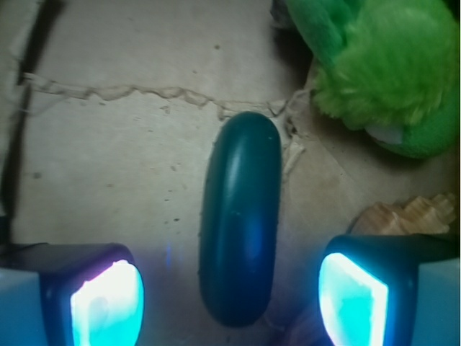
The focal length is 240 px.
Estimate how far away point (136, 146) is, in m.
0.092
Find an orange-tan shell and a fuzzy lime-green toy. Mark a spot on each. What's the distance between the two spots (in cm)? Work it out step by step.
Orange-tan shell: pixel (407, 215), depth ≈ 7.5 cm
Fuzzy lime-green toy: pixel (382, 68), depth ≈ 5.6 cm
Offset across the image ≈ 4.6 cm
Depth offset = 7.5 - 5.6 = 1.9 cm
Distance = sqrt(offset across the image^2 + depth offset^2) = sqrt(4.6^2 + 1.9^2) = 5.0 cm
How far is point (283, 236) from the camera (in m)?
0.090
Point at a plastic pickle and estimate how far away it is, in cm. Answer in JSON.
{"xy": [240, 220], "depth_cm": 7.1}
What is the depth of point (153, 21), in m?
0.094
